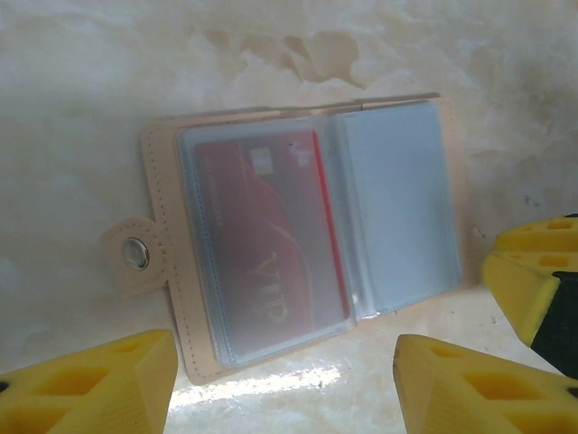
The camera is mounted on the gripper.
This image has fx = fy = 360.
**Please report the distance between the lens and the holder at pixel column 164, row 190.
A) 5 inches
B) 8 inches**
A

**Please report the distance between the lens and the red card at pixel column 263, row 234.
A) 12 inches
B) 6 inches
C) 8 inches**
B

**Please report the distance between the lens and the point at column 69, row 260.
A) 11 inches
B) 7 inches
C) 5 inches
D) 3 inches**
C

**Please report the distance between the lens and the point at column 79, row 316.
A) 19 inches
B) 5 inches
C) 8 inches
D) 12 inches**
B

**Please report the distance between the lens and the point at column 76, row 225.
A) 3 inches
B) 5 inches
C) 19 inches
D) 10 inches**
B

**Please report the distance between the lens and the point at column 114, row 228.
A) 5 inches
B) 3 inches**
A

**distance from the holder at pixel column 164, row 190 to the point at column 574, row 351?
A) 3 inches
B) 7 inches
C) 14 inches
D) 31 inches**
B

